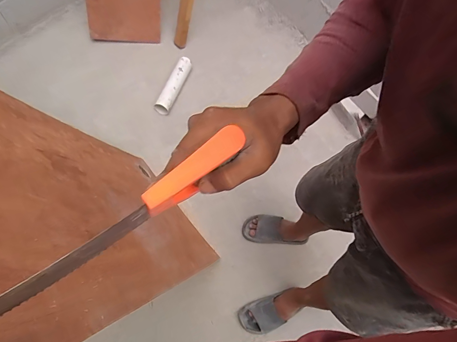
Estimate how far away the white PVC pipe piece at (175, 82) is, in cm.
151.1
